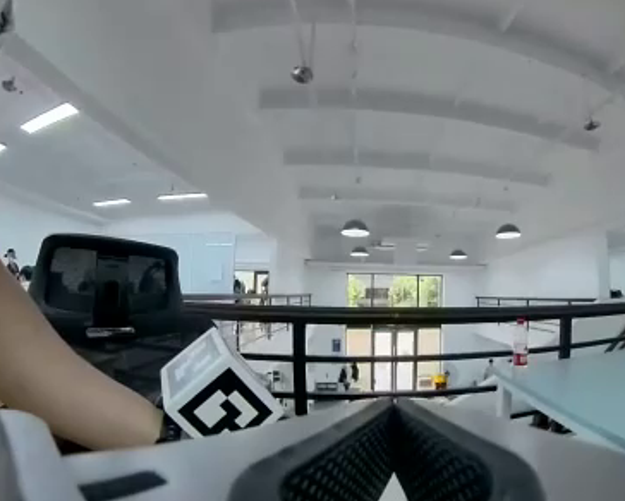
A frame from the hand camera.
Q1. Judge whether the spot at pixel column 481, row 239 lies more than 4 metres away from the camera. Write 1 for yes and 0 for no.
A1. 1

Q2. the depth at the spot at pixel column 462, row 81, in m?
A2. around 2.54 metres

Q3. Distance of the spot at pixel column 564, row 333 from the lens, in m?
A3. around 0.89 metres

Q4. Quick one: depth of the spot at pixel column 596, row 134, in m?
A4. around 2.32 metres

Q5. Compare the depth of the spot at pixel column 529, row 203 and the spot at pixel column 232, row 84; which is closer to the camera?
A5. the spot at pixel column 232, row 84

